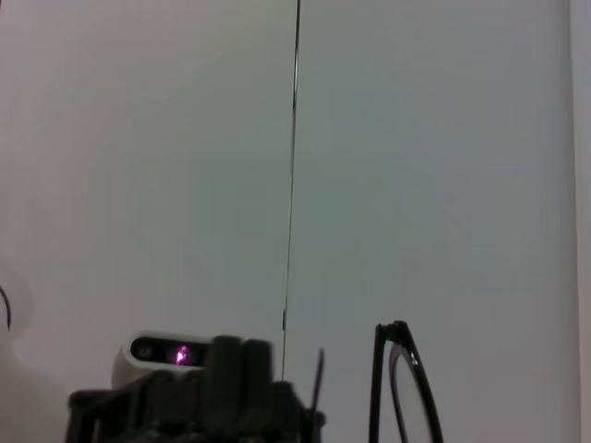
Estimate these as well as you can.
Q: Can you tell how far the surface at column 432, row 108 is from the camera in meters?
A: Around 0.635 meters.
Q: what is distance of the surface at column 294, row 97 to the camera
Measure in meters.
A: Around 0.624 meters.
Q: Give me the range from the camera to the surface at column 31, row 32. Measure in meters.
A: Around 0.603 meters.
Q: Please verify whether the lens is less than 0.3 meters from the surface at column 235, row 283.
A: No.
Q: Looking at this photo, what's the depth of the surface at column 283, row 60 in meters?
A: Around 0.621 meters.
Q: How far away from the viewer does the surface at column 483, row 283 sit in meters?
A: Around 0.632 meters.
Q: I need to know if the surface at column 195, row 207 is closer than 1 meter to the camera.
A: Yes.
